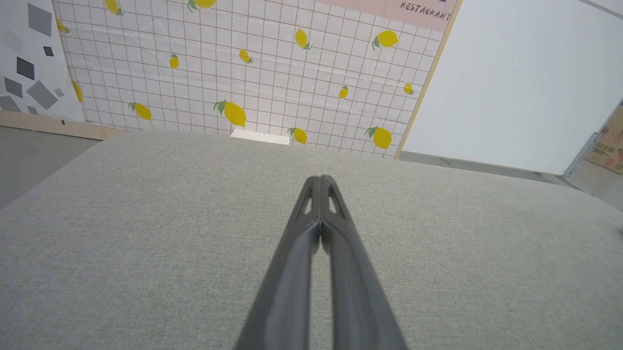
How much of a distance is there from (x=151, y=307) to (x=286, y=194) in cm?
17.9

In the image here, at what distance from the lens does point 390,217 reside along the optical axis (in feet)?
1.004

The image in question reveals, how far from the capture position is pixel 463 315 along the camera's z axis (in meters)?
0.211

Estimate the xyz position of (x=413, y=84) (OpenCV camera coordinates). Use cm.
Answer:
(38.2, -30.8, 87.8)

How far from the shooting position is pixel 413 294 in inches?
8.68

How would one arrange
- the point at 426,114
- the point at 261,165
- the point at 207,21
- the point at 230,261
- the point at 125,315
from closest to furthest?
the point at 125,315, the point at 230,261, the point at 261,165, the point at 207,21, the point at 426,114

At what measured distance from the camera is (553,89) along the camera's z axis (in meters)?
1.066

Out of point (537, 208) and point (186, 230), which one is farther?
point (537, 208)

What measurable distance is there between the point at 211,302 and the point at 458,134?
1.315 meters

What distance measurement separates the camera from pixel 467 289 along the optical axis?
0.764 feet

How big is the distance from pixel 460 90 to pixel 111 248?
1277mm

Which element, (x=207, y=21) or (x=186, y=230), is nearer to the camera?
(x=186, y=230)

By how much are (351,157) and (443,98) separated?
2.883 ft

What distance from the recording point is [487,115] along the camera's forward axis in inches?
44.52

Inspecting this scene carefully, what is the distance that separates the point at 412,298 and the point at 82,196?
1.207 feet

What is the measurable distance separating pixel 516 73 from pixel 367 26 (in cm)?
77.1

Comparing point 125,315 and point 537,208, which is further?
point 537,208

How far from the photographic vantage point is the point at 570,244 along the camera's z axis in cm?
32.3

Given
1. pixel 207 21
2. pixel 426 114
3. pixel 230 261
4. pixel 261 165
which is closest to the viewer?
pixel 230 261

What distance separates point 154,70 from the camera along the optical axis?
0.824 m

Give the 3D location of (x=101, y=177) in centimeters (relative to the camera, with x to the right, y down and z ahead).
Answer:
(-26.6, 1.3, 29.8)

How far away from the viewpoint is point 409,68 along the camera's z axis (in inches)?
33.46

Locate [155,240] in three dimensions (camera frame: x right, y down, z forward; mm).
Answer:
(-150, 71, 227)
